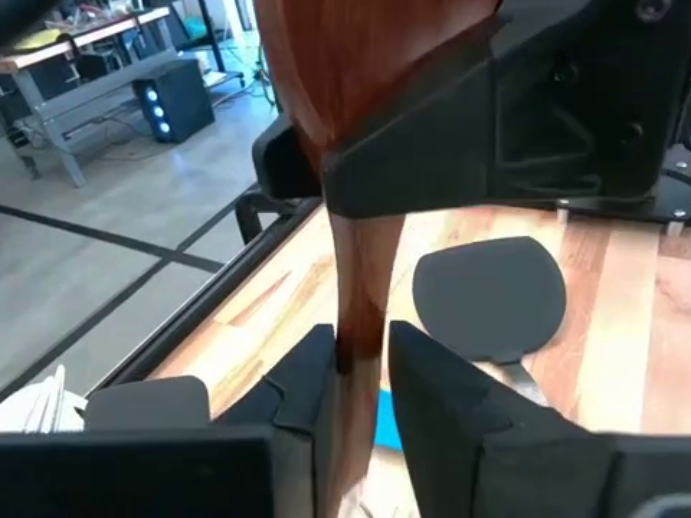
Pixel <105, 94> is how far from the camera, in millimeters? Roughly is fine. Just the number.

3234

How much further from the camera does pixel <231, 373> appear to be than the thin handle at <356, 311>, in millimeters? Roughly is fine. Just the number.

345

Work out how far pixel <166, 141> is from the camera's viewpoint. Give it in millimeters. Roughly is fine. Just the number.

3590

From the camera, how far is pixel <256, 367>, in millimeters? Roughly is fine. Just the number.

439

Tell me: pixel <125, 216> or pixel <560, 144>, which is nearer the camera?

pixel <560, 144>

Give me the depth of pixel <503, 268>. Give it in millimeters. Roughly is fine. Just the number.

422

